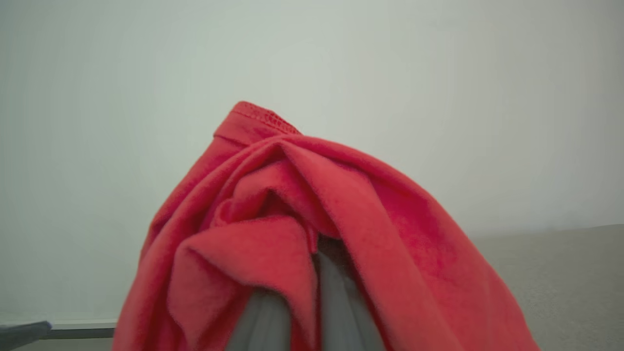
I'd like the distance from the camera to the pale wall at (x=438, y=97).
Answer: 0.57 m.
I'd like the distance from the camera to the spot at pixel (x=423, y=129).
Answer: 0.59 m.
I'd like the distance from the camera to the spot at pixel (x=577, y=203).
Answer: 0.68 m.
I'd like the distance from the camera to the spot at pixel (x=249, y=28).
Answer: 0.50 m.
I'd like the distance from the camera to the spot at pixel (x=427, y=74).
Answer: 0.55 m.
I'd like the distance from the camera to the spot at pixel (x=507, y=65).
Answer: 0.55 m.
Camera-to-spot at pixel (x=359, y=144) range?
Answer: 0.59 m.
